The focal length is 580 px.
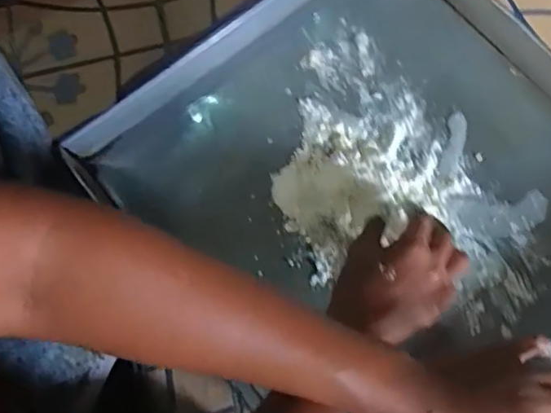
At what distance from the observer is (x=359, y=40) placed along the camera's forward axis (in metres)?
0.652

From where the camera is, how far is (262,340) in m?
0.367

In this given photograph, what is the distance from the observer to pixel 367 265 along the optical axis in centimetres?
49.3

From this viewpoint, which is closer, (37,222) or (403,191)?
(37,222)

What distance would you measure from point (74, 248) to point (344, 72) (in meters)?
0.409

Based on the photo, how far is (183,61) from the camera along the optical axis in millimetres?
609

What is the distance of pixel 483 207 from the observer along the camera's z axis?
0.598 metres

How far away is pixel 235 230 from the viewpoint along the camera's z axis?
2.018 feet

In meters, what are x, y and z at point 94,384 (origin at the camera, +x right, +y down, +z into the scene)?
(-0.210, 0.208, 0.733)

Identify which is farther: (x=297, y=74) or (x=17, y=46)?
(x=17, y=46)

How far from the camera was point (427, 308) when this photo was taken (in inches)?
19.29

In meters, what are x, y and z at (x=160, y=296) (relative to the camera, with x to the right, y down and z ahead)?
(-0.063, 0.050, 0.342)

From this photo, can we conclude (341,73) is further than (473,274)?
Yes

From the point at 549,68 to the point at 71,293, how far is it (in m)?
0.528

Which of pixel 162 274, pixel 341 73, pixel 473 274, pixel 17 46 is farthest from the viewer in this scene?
pixel 17 46

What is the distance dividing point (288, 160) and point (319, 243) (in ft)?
0.315

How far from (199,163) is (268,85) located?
0.119m

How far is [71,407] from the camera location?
0.713m

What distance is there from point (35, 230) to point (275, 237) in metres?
0.320

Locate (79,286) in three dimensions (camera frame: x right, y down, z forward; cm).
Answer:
(-10.3, 4.1, 32.7)

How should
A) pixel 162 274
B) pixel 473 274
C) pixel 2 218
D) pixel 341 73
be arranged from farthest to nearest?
pixel 341 73, pixel 473 274, pixel 162 274, pixel 2 218

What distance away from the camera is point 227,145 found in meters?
0.641

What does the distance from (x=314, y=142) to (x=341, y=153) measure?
0.034 metres
